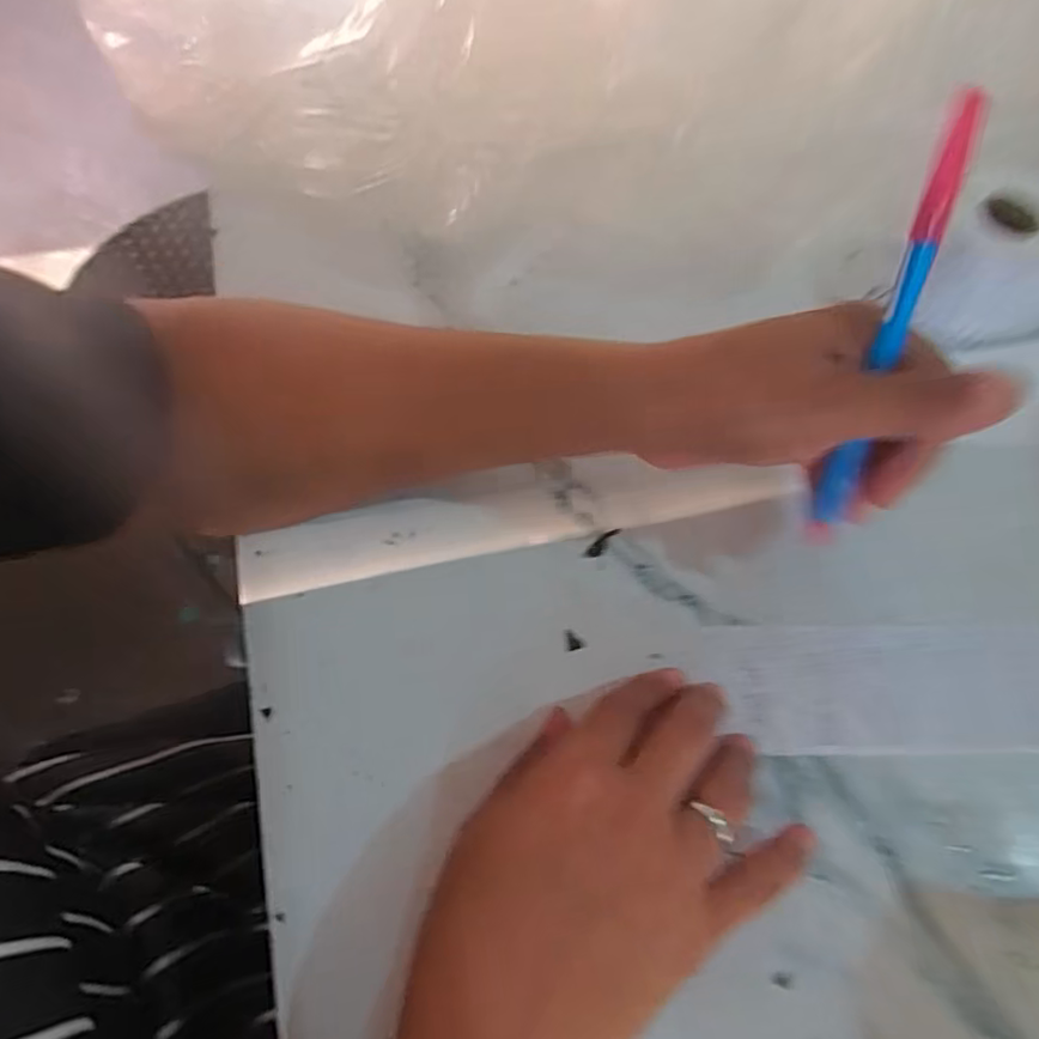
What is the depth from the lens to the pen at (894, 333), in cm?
23.3
